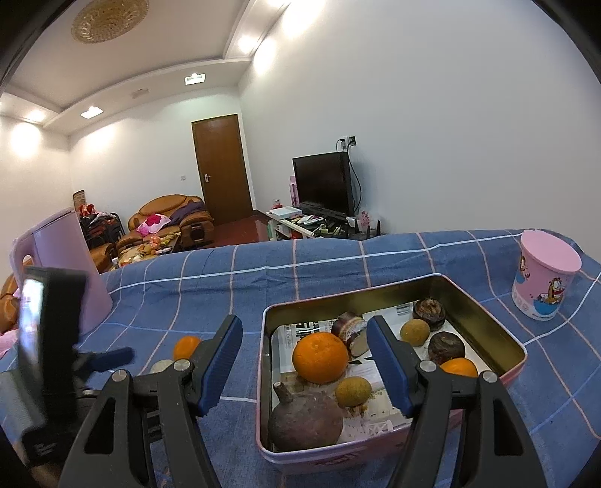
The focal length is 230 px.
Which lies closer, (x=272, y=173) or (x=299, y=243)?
(x=299, y=243)

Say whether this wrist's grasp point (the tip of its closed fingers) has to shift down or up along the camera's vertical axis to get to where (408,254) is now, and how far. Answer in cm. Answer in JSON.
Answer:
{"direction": "up", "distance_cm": 4.2}

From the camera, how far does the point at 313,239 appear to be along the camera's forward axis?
12.87 inches

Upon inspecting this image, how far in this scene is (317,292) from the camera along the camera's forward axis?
0.924ft

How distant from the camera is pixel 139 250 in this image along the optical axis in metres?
1.709

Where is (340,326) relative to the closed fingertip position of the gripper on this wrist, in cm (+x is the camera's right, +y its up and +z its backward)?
(3.3, -2.5, -7.5)

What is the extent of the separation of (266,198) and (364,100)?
257.2 centimetres

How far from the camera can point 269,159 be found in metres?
3.016

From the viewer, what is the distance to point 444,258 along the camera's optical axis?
26.7cm

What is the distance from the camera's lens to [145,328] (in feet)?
0.883

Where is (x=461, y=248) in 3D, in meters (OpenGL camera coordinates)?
(0.218, 0.015, -0.266)

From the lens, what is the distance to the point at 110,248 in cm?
250.6

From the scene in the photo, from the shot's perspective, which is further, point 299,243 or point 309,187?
point 309,187

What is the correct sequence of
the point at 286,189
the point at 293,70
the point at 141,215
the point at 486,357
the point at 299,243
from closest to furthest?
the point at 486,357, the point at 299,243, the point at 293,70, the point at 286,189, the point at 141,215

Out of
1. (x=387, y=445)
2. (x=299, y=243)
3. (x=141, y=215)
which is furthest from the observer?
(x=141, y=215)

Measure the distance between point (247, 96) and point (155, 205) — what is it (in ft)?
7.846

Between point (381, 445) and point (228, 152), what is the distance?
14.734ft

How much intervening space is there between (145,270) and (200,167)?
4.031 meters

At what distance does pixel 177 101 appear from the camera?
301.8cm

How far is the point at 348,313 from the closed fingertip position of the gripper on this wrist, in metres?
0.096

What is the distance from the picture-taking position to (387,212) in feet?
4.561

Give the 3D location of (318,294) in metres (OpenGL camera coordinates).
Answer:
(0.018, -0.044, -0.280)

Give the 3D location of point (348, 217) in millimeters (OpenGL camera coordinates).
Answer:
(290, 264, -1444)

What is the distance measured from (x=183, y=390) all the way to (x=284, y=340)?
17.3cm

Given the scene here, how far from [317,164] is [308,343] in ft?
5.499

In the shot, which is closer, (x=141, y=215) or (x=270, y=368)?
(x=270, y=368)

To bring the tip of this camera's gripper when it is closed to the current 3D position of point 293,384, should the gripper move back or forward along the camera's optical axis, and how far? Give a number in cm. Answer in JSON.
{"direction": "forward", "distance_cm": 5.3}
